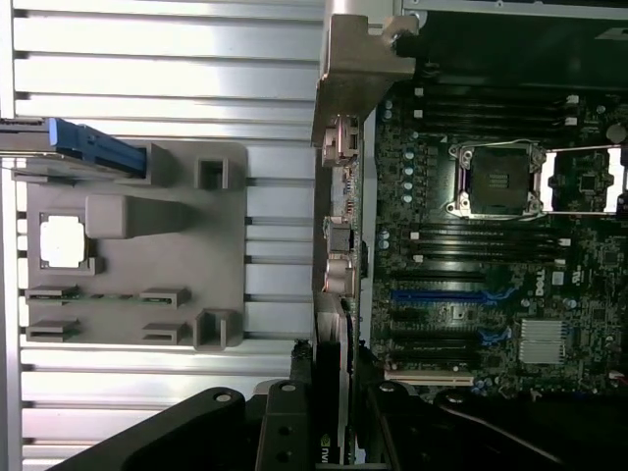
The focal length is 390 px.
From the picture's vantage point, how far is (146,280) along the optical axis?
39.1cm

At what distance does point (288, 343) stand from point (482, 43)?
0.315 m

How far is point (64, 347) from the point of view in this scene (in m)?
0.400

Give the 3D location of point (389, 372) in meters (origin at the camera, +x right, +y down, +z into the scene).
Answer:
(0.075, 0.131, 0.380)

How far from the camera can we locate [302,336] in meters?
0.401

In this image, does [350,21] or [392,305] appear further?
[392,305]

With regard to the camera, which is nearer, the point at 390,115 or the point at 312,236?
the point at 390,115

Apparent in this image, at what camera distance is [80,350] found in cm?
40.0

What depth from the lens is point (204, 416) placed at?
0.089 meters

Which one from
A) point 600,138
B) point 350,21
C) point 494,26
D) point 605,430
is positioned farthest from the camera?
point 600,138

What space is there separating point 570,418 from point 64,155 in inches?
18.66

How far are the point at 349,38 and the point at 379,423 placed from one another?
100mm

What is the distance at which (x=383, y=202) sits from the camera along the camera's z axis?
37.8 cm

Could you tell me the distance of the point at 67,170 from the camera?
30.0 cm

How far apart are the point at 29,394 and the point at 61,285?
12.7 cm

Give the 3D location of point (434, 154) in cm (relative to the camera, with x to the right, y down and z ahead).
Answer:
(11.6, -8.2, 37.1)

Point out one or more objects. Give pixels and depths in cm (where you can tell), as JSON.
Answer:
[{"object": "grey fixture", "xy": [221, 231], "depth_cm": 39.1}, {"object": "motherboard", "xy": [588, 324], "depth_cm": 38.9}, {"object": "gpu", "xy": [338, 196]}]

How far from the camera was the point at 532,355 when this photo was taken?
0.383m
